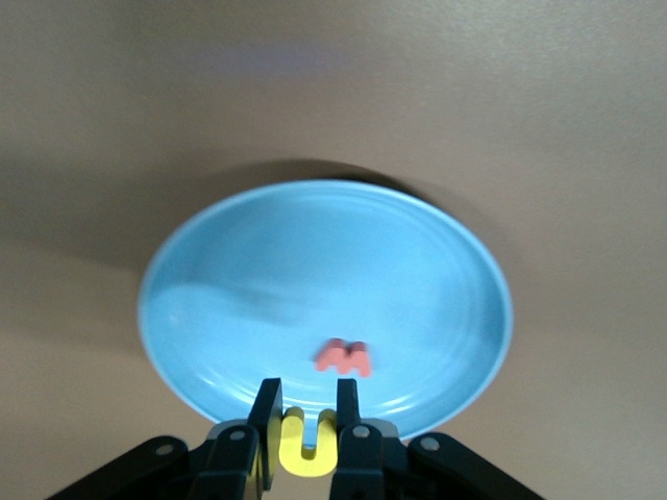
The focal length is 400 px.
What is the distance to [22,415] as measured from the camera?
29.8 centimetres

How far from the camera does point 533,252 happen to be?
21.3 centimetres

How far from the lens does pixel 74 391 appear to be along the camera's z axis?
282 mm

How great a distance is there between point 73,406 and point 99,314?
0.103 meters

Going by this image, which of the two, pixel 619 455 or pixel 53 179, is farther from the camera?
pixel 619 455

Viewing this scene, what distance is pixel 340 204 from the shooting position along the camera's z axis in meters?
0.190

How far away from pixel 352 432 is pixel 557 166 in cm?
15.3

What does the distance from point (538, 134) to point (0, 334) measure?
0.329m

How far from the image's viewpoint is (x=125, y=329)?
248 millimetres

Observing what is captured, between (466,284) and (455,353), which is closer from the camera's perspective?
(466,284)

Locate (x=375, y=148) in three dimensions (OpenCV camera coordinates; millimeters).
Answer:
(18, -47, 184)

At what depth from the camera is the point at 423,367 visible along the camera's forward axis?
0.249m

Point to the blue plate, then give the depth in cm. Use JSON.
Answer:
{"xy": [313, 260], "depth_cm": 21.0}

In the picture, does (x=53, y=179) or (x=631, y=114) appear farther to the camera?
(x=53, y=179)

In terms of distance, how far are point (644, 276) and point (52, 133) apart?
309 mm

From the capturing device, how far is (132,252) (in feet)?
0.712

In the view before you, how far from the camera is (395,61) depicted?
165mm

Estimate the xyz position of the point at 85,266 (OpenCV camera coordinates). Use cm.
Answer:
(-13.9, 0.8, 22.3)

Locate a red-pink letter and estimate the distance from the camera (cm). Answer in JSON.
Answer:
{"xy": [346, 357], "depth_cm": 24.6}

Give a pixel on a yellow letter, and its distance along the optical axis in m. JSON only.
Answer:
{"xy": [309, 465], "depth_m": 0.147}
